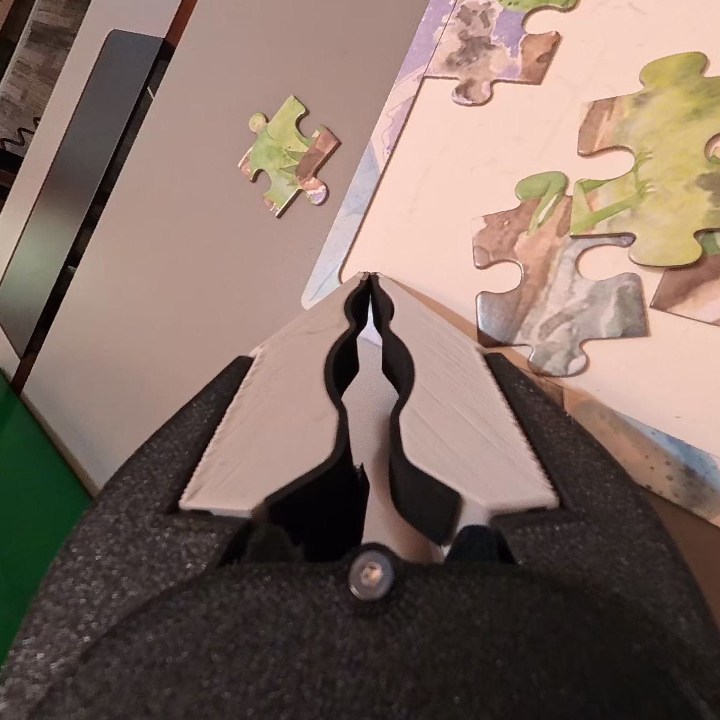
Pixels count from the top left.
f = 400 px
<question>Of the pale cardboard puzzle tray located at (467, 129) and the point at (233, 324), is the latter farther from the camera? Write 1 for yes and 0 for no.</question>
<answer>1</answer>
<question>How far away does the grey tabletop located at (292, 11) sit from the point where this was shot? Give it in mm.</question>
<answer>about 194 millimetres</answer>
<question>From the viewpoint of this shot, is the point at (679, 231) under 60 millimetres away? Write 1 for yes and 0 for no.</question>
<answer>0</answer>
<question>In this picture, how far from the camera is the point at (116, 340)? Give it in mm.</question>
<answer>about 247 millimetres</answer>
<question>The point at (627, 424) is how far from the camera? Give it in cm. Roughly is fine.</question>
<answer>about 11 centimetres</answer>
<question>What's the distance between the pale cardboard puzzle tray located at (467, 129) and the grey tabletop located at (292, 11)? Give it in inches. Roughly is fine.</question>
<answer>about 5 inches</answer>
